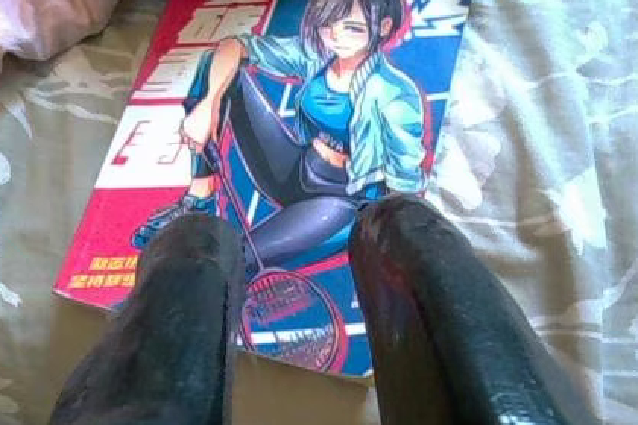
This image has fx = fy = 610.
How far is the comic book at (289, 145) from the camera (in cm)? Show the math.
Actual span ≈ 14.5 cm
Opposite edges: (129, 98), (425, 185)
Span in the image = sqrt((425 - 129)^2 + (185 - 98)^2) = 309 px
Depth = focal length * actual span / span in the image = 610 * 14.5 / 309 = 28.6 cm
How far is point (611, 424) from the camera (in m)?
0.267
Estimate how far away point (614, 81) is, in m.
0.305
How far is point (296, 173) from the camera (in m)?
0.280
